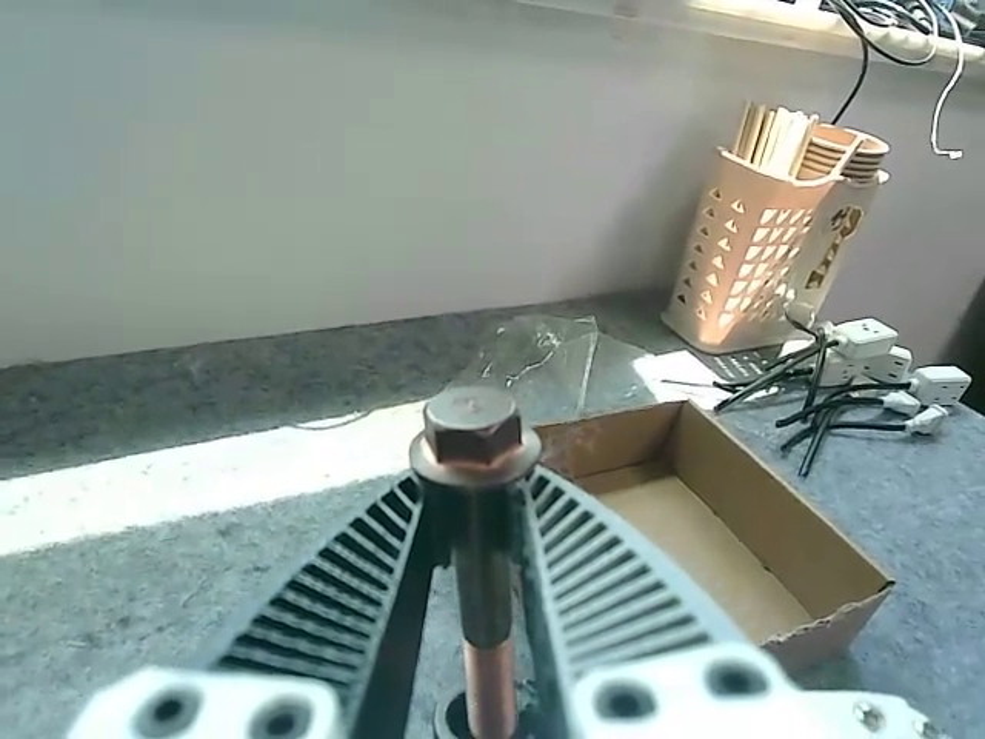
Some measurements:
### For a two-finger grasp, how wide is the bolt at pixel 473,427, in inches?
0.6 in

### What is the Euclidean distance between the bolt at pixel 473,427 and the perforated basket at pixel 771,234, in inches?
21.2 in

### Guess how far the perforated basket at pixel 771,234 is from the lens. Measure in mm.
578 mm

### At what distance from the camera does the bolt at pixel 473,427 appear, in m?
0.107 m

